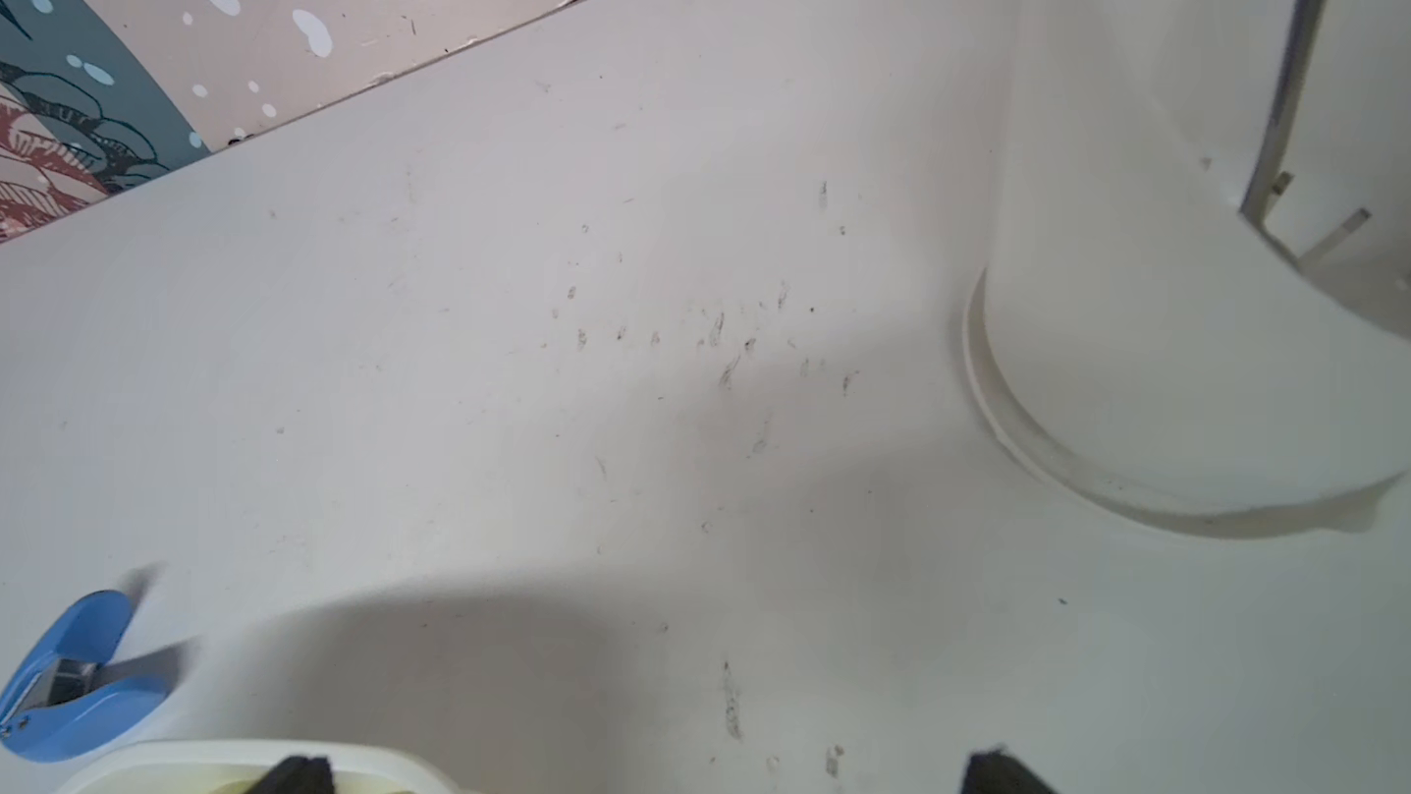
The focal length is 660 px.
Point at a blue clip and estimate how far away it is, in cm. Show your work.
Position in the image: (59, 713)
Endpoints: (36, 644), (124, 731)
Apparent size = sqrt((124 - 36)^2 + (731 - 644)^2) = 124 px
Actual size: about 4.9 cm
Depth = focal length * actual size / apparent size = 660 * 4.9 / 124 = 26.1 cm
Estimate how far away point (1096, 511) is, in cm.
20.4
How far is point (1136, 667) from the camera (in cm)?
18.5
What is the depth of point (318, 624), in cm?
25.9
